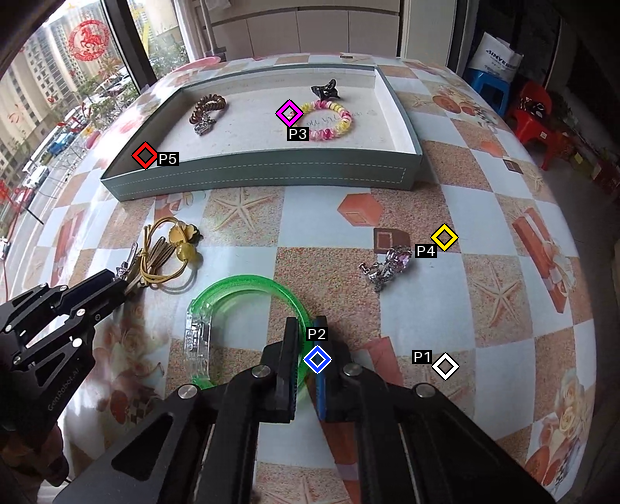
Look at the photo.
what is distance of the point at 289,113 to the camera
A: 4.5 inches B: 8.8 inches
B
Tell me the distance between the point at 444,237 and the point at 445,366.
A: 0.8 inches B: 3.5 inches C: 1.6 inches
B
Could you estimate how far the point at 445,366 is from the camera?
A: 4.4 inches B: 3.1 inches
A
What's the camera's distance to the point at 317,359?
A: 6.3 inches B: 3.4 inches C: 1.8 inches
B
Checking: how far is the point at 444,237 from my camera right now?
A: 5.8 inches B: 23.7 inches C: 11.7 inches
A
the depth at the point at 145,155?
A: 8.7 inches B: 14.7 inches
A
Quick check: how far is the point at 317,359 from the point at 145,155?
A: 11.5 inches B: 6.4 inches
A
